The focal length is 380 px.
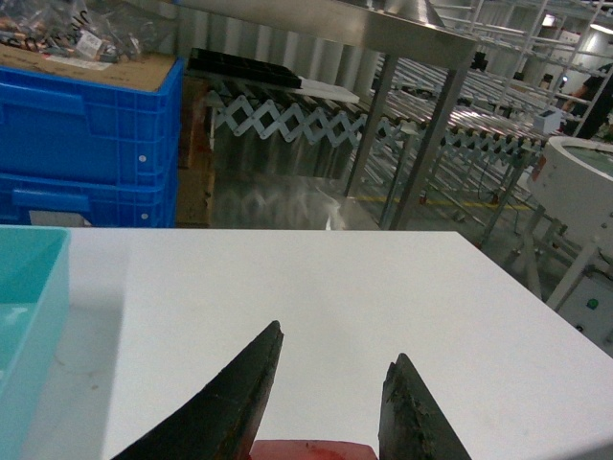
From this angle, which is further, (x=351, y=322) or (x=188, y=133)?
(x=188, y=133)

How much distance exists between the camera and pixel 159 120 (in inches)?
23.16

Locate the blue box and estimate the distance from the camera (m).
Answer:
(29, 327), 0.295 m

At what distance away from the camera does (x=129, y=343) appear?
16.16 inches

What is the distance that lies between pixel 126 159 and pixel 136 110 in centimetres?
8.2

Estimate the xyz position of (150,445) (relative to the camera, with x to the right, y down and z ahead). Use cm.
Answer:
(-2.8, 3.5, 6.6)

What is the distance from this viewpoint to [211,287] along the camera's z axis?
1.697 feet

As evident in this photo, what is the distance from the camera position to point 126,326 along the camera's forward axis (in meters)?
0.43

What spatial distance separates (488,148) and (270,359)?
2320 millimetres

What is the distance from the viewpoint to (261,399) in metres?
0.08

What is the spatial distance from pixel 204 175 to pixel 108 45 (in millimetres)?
402

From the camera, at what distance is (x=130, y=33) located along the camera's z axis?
750 millimetres

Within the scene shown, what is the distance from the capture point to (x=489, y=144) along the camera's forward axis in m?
2.11

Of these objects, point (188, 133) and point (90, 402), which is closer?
point (90, 402)

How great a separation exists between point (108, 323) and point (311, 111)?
4.120 feet

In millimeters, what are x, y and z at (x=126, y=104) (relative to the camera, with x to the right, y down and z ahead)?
(-271, -197, 560)

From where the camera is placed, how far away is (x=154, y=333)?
43.0 cm

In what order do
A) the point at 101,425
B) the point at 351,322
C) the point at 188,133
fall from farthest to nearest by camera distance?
the point at 188,133
the point at 351,322
the point at 101,425

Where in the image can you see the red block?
(311, 448)
